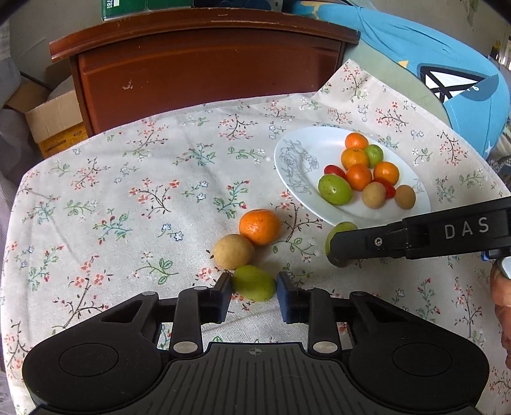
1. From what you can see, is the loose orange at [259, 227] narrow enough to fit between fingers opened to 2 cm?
no
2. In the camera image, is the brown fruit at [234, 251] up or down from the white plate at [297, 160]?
down
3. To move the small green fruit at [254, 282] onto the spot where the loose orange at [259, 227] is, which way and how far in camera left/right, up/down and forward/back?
right: 0.4 cm, up: 3.5 cm, forward: 3.0 cm
